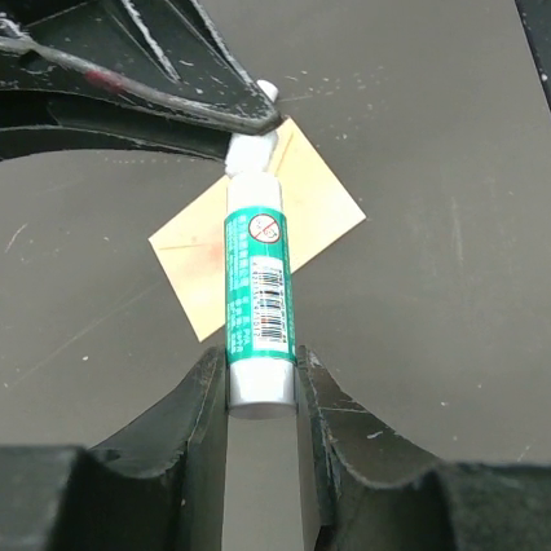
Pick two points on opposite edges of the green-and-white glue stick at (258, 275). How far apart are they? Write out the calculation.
Real span ≈ 1.9 cm
Edge pixels: (227, 277), (290, 274)
Span in pixels = √((290 - 227)² + (277 - 274)²) = 63 px
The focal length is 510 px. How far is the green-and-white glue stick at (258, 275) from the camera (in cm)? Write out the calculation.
Distance = focal length · real span / span in pixels = 510 · 1.9 / 63 = 15.4 cm
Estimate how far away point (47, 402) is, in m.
0.468
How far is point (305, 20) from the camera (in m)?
0.429
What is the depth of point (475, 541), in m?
0.034
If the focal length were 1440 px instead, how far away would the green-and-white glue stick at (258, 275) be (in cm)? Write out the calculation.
Distance = focal length · real span / span in pixels = 1440 · 1.9 / 63 = 43.4 cm
